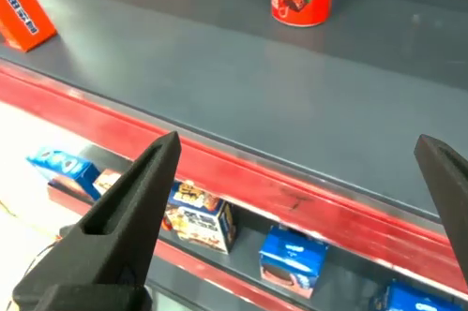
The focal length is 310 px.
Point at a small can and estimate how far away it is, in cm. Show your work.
Pixel: (301, 1)
Endpoints: (271, 5), (330, 5)
Span in pixels = 330 − 271 = 59 px
Physical span ≈ 6.1 cm
Depth = focal length × physical span / span in pixels = 310 × 6.1 / 59 = 32.1 cm
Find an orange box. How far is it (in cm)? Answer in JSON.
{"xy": [15, 24], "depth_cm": 26.4}
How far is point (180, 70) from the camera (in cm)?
27.2
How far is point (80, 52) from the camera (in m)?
0.295
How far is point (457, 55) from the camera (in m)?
0.282
